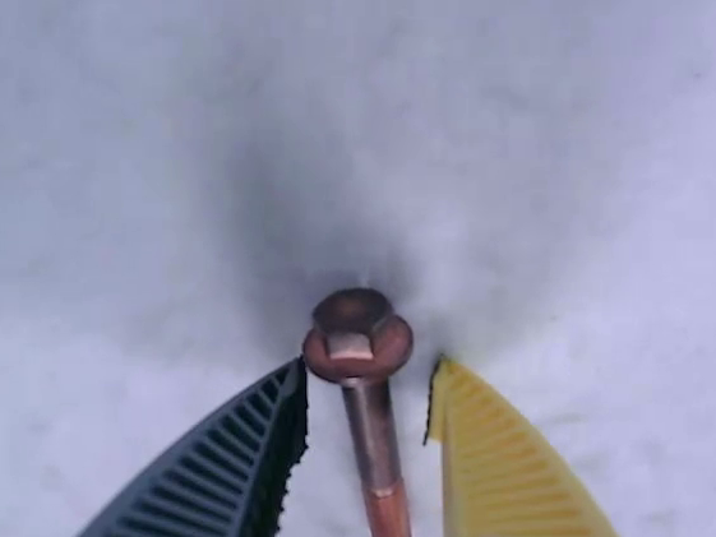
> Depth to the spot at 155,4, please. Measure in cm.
Approx. 9.6 cm
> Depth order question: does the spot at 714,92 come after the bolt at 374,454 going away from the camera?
No
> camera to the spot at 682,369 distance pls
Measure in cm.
Approx. 11.7 cm
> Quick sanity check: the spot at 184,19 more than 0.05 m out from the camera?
Yes
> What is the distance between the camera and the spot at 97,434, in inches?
Approx. 5.2 in
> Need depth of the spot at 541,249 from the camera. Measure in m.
Approx. 0.109 m
